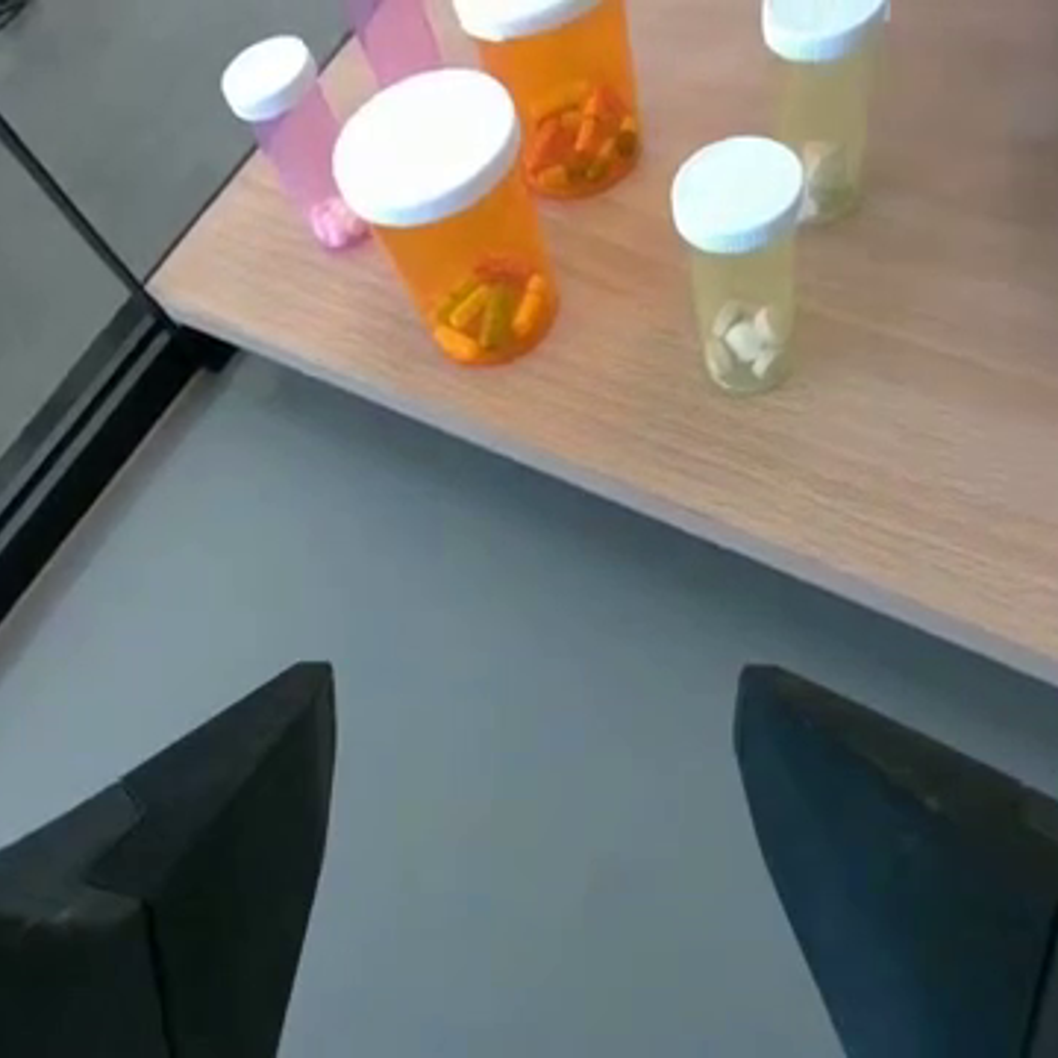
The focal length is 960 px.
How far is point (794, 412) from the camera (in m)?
0.234
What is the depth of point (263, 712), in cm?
9.1
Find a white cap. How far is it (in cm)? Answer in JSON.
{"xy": [427, 148], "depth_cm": 22.1}
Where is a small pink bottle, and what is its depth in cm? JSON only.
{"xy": [271, 77], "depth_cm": 26.1}
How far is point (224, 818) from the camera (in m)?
0.070
